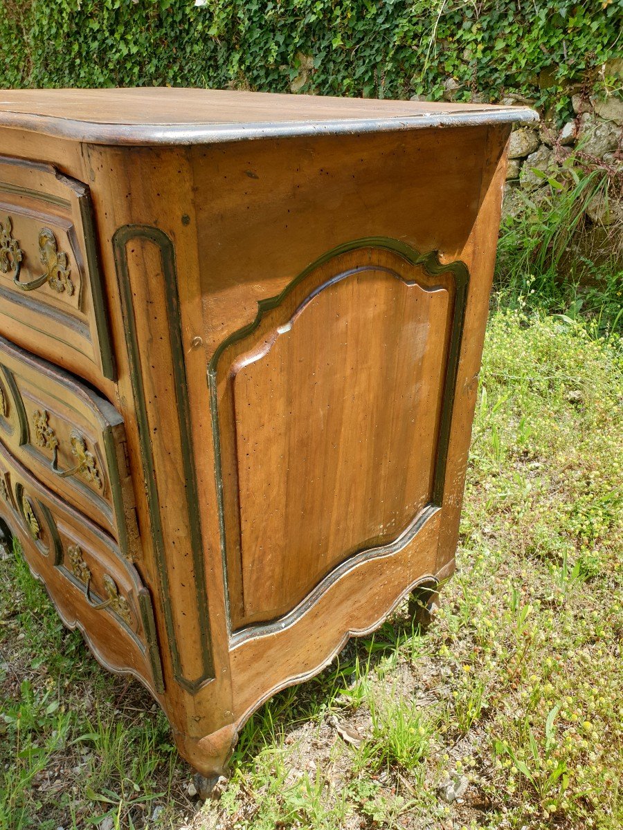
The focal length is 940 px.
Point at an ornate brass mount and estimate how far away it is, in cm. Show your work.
Location: (108, 586)
Edge pixels: (67, 548), (130, 622)
Size in the image = sqrt((130 - 67)**2 + (622 - 548)**2) = 97 px
Actual size ~ 14.5 cm
Depth = focal length * actual size / size in the image = 940 * 14.5 / 97 = 140.5 cm
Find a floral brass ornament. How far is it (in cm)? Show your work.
Location: (50, 266)
Edge pixels: (48, 227), (50, 287)
Size in the image = sqrt((50 - 48)**2 + (287 - 227)**2) = 60 px
Actual size ~ 7.5 cm
Depth = focal length * actual size / size in the image = 940 * 7.5 / 60 = 117.5 cm
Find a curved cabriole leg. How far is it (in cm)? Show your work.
Location: (208, 755)
Edge pixels: (196, 791), (228, 723)
Size in the image = sqrt((228 - 196)**2 + (791 - 723)**2) = 75 px
Actual size ~ 10.7 cm
Depth = focal length * actual size / size in the image = 940 * 10.7 / 75 = 134.1 cm
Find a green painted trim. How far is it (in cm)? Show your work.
Location: (185, 437)
Edge pixels: (138, 225), (195, 689)
Size in the image = sqrt((195 - 138)**2 + (689 - 225)**2) = 467 px
Actual size ~ 56.6 cm
Depth = focal length * actual size / size in the image = 940 * 56.6 / 467 = 113.9 cm
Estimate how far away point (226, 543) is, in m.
1.26
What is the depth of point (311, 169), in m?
1.16
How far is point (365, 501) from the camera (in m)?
1.47
